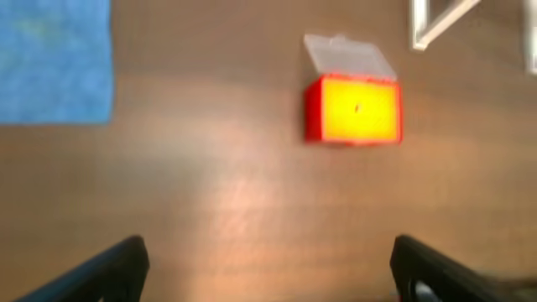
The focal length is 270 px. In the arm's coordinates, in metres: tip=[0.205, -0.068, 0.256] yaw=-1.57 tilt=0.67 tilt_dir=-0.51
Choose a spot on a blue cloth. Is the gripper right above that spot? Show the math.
Blue cloth: pixel (56, 70)
Where the gripper would land: (199, 200)
Gap right in the image ≈ -0.171 m
Gap up in the image ≈ 0.150 m
Image right, in the arm's axes = (cos(yaw), sin(yaw)) = (cos(-1.57), sin(-1.57)) = (0.001, -1.000)
Image up, in the arm's axes = (-sin(yaw), cos(yaw)) = (1.000, 0.001)
Move = gap right · image right + gap up · image up = -0.171 · (0.001, -1.000) + 0.150 · (1.000, 0.001) = (0.150, 0.171) m
Target = tip + move = (0.205, -0.068) + (0.150, 0.171) = (0.355, 0.103) m
Distance to move = √(0.150² + 0.171²) = 0.227 m
Lined up (within 0.02 m)? 0.227 ≥ 0.02, so no
